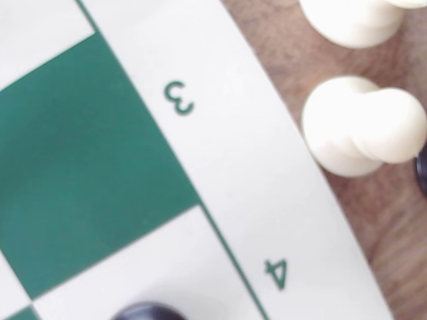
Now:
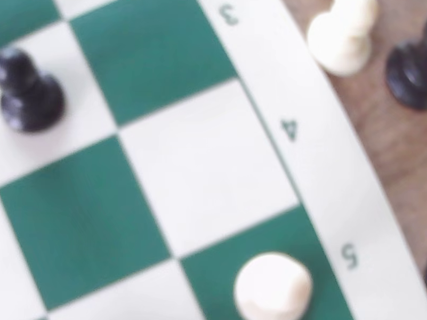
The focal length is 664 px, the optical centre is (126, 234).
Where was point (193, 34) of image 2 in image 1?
[124, 139]
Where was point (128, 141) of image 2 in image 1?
[47, 312]
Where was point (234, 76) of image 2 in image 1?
[194, 202]
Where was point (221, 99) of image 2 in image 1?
[175, 234]
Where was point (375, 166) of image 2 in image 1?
[394, 301]
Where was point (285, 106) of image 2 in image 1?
[271, 244]
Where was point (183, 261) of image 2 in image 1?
out of view
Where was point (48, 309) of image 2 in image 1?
out of view
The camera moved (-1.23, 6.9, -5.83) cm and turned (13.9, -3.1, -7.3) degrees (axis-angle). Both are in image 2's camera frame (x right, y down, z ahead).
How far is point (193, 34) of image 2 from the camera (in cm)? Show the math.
Match in image 1: (124, 139)
Lens distortion: too large to triangulate
Estimated depth ≈ 17.9 cm
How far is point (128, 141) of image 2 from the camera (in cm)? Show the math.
Match in image 1: (47, 312)
Lens distortion: small
Corrected for the turn = (47, 312) rotated by (-13.9, 3.1, 7.3) degrees = (59, 473)
Disparity in y = 473 - 141 = 332 px
Pixels from centre = 473 - 234 = 239 px
Depth = (focal length · move down - pixels from centre · move ahead) / disparity = (664 · 6.9 - 239 · (-5.83)) / 332 = (4581.6 - (-1393.37)) / 332 = 5974.97 / 332 = 18.0 cm
